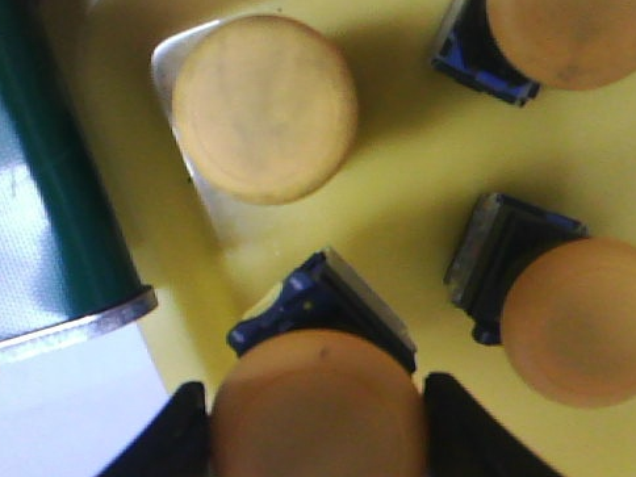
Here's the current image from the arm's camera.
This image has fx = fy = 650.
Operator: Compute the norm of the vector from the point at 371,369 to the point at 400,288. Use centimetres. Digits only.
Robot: 12.0
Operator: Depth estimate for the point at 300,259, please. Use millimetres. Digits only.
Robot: 216
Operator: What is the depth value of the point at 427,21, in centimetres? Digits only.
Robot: 20.2
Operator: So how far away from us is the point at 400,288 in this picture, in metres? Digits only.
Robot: 0.218
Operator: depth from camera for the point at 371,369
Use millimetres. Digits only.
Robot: 99
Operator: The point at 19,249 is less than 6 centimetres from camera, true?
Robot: nope
